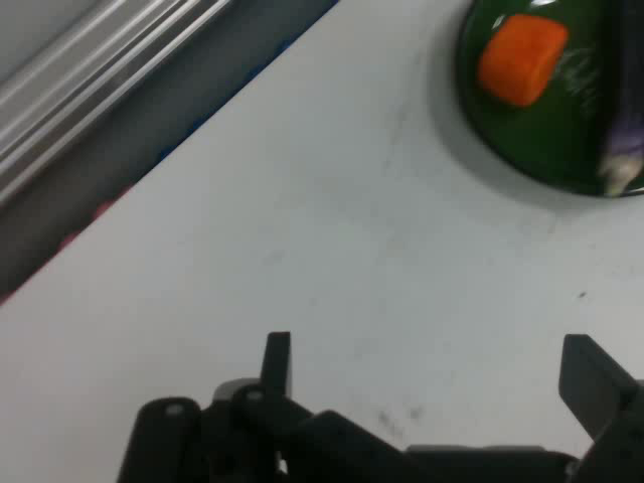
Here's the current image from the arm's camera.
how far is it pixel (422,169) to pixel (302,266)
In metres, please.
About 0.124 m
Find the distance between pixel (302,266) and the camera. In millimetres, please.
About 472 mm
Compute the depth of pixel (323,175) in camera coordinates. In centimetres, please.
About 49.2 cm
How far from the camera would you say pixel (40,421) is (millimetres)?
About 454 mm
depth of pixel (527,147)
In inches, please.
About 18.9 in
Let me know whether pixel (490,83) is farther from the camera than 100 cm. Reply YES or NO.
NO
